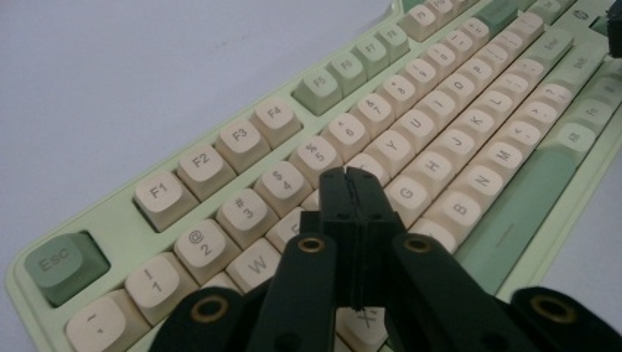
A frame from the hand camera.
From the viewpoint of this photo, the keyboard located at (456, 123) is 15.3 centimetres away.
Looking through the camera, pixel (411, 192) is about 12.9 centimetres away.
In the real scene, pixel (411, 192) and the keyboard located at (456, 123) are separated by 4.9 centimetres, point to point.
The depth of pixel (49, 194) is 16.1 centimetres.
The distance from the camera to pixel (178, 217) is 12.2 centimetres.
